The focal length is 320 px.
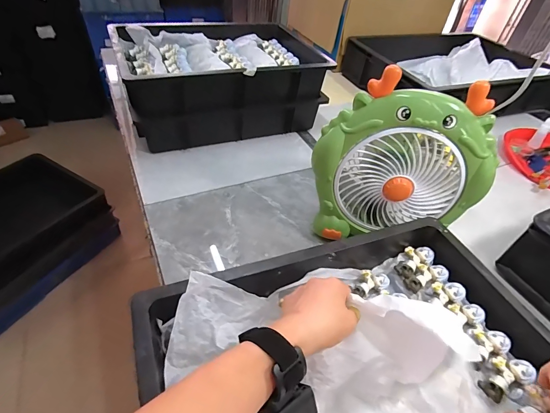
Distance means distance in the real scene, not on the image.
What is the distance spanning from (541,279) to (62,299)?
1.819 meters

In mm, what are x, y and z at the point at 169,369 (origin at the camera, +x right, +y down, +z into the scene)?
(-109, 167, 324)

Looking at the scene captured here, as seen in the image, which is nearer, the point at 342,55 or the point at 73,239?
the point at 342,55

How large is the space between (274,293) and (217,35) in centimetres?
68.1

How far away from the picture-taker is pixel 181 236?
52.7 centimetres

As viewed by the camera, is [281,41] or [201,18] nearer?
[281,41]

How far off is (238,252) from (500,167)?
69.7cm

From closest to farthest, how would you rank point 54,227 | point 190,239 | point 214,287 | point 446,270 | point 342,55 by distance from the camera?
point 214,287 < point 446,270 < point 190,239 < point 342,55 < point 54,227

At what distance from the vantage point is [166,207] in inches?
22.64

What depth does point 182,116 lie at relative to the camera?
0.625 m

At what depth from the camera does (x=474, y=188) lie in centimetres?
45.4

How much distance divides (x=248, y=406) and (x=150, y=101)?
1.729 ft

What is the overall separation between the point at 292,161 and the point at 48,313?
1.514 meters

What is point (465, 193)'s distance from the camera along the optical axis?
1.515 feet

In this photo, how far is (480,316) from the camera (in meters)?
0.417

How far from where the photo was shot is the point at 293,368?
264 mm

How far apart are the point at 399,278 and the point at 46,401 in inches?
70.91

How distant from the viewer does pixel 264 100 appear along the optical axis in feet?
2.204

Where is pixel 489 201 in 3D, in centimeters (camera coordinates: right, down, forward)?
(46.3, -1.0, 68.4)

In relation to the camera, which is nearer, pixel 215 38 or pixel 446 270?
pixel 446 270

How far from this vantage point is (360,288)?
46.7 centimetres

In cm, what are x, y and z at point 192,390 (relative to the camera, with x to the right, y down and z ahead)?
(-6.4, 14.2, 24.3)

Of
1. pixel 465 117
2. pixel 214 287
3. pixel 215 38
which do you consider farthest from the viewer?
pixel 215 38
